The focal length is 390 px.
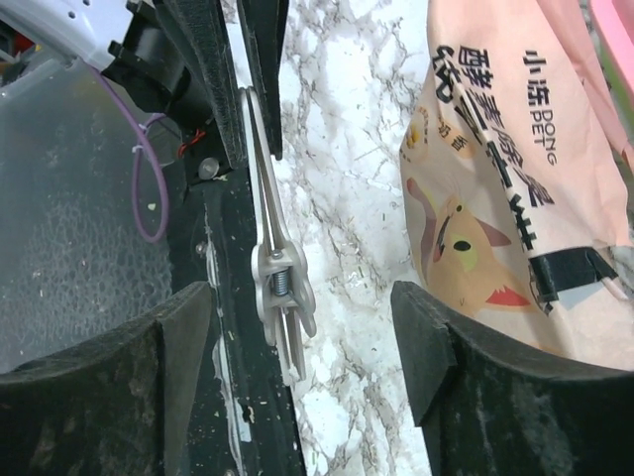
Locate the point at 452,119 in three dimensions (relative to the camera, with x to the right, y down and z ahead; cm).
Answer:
(7.6, -6.8, 22.1)

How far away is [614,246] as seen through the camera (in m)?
0.22

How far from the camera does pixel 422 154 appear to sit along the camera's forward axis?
0.25 meters

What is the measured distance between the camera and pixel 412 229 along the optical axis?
31.0 cm

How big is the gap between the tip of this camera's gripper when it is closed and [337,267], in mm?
243

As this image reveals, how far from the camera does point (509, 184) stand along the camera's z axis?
18.5cm

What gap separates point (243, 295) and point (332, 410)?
0.494ft

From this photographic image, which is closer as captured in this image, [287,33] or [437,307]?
[437,307]

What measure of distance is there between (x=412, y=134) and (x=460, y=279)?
3.92 inches

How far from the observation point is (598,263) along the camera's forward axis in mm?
173

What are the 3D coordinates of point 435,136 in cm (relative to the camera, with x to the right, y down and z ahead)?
(7.0, -6.2, 23.4)

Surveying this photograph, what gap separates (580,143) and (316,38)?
13.96 inches

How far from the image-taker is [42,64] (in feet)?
2.35

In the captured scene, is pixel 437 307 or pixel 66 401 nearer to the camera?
pixel 66 401

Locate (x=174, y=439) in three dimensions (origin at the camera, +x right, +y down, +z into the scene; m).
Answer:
(-0.040, 0.056, 0.108)

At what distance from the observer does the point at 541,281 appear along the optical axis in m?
0.18

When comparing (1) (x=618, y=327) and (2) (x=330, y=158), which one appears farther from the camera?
(2) (x=330, y=158)

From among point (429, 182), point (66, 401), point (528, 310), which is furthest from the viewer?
point (429, 182)

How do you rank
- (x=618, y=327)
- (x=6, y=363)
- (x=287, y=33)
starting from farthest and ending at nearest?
(x=6, y=363) > (x=287, y=33) > (x=618, y=327)

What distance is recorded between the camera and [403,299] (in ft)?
0.43

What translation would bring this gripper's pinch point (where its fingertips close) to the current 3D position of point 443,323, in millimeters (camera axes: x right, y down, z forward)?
(39, 3, -50)

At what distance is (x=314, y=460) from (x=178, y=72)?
411 millimetres

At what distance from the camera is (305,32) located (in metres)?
0.49

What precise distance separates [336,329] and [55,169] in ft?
1.76

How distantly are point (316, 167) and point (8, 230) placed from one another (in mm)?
537

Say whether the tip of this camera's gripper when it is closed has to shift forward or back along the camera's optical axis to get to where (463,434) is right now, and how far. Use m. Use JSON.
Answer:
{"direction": "back", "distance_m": 0.067}

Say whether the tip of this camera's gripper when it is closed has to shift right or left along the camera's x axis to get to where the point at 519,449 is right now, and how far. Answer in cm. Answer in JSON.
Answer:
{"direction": "right", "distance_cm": 4.0}
